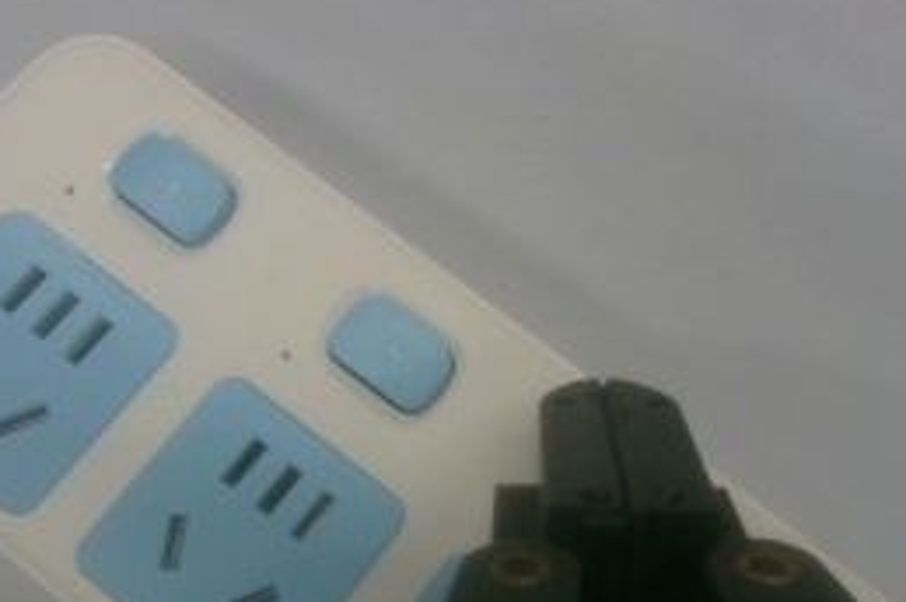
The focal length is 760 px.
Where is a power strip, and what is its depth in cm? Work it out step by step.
Position in the image: (166, 369)
Opposite edges: (24, 565), (327, 189)
Span in the image = √((327 − 24)² + (565 − 189)²) = 483 px
Real span ≈ 6.8 cm
Distance = focal length × real span ÷ span in the image = 760 × 6.8 ÷ 483 = 10.7 cm
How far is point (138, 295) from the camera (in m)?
0.111
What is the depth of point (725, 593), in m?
0.069
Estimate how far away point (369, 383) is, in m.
0.110
